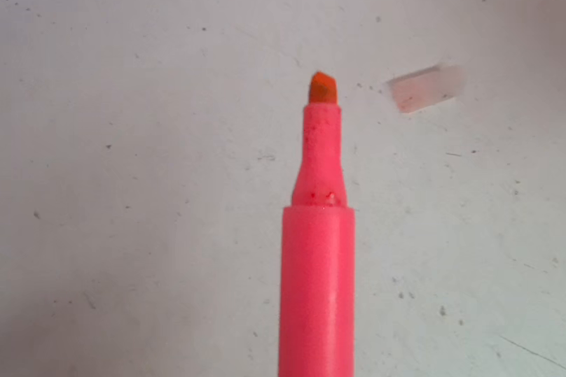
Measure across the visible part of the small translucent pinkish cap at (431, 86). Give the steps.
Physical size: about 4.0 cm
Endpoints: (393, 98), (464, 76)
Size in the image = sqrt((464 - 393)^2 + (98 - 76)^2) = 74 px
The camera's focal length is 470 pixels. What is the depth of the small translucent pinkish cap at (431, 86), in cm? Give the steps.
Distance = focal length * physical size / size in the image = 470 * 4.0 / 74 = 25.4 cm
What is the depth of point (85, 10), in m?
0.209
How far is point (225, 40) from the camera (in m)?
0.224
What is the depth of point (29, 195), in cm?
17.7
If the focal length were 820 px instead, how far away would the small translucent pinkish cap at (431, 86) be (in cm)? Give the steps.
Distance = focal length * physical size / size in the image = 820 * 4.0 / 74 = 44.3 cm
